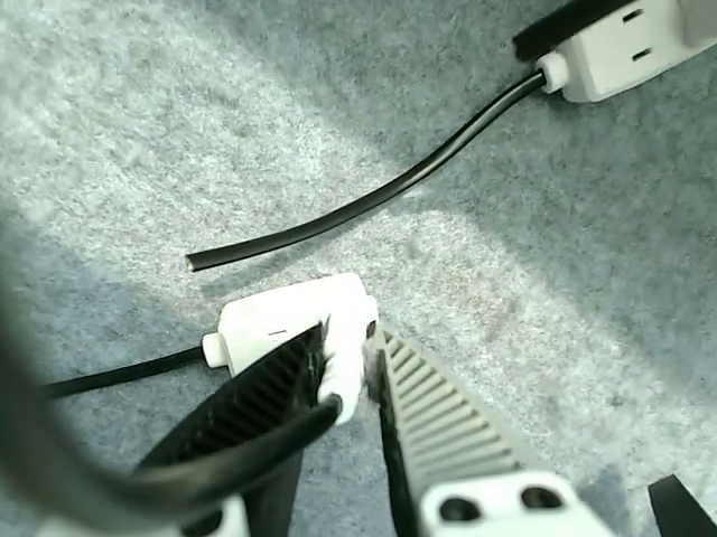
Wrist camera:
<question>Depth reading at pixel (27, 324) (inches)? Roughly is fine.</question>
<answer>I'd say 6 inches.</answer>
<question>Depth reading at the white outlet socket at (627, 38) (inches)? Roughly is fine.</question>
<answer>I'd say 6 inches.</answer>
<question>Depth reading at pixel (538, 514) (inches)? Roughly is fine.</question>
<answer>I'd say 3 inches.</answer>
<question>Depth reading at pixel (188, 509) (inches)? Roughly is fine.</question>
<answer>I'd say 3 inches.</answer>
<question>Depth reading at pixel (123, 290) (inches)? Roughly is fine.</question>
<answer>I'd say 7 inches.</answer>
